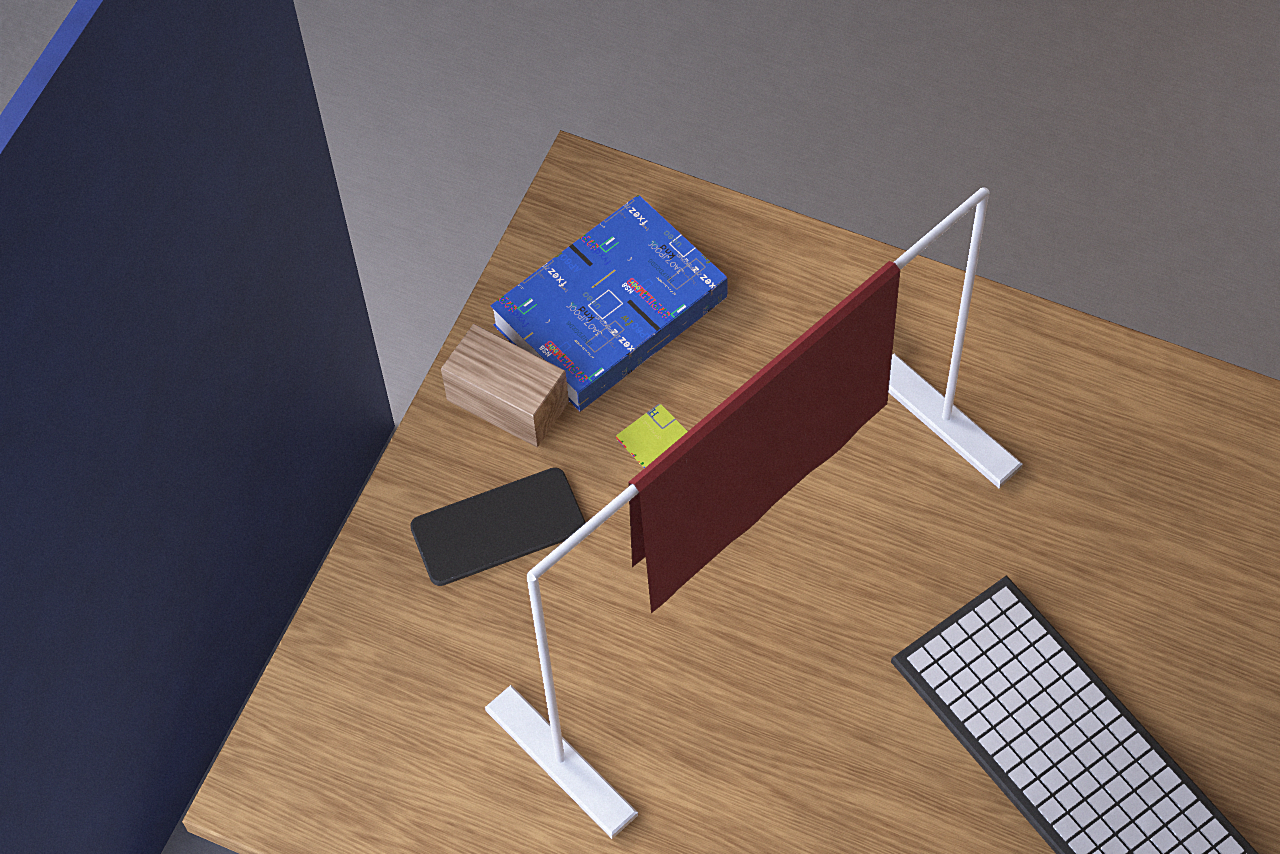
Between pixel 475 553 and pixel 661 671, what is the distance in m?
0.199

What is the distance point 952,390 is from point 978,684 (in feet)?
0.868

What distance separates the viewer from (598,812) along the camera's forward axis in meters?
2.097

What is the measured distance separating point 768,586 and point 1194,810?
1.349ft

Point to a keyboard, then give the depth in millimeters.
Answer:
(1058, 735), 2116 millimeters

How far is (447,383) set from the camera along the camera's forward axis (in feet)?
7.448

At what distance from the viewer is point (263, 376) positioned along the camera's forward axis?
2.751 meters

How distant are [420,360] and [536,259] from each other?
0.944 meters

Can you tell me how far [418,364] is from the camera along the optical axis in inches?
129.63

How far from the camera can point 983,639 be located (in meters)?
2.157

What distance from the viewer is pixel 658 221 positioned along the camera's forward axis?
234.9 cm

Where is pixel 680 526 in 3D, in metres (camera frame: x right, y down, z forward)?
(0.031, 0.077, 1.928)

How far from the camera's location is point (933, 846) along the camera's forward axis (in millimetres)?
2087

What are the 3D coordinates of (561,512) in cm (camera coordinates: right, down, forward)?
(-7.0, 7.7, 223.6)

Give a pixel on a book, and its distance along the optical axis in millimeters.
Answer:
(611, 300), 2309 millimeters

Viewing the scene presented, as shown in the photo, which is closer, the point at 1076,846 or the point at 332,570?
the point at 1076,846

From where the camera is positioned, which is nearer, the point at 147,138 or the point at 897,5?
the point at 147,138

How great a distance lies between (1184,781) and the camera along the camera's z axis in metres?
2.094

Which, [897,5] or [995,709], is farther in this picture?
[897,5]
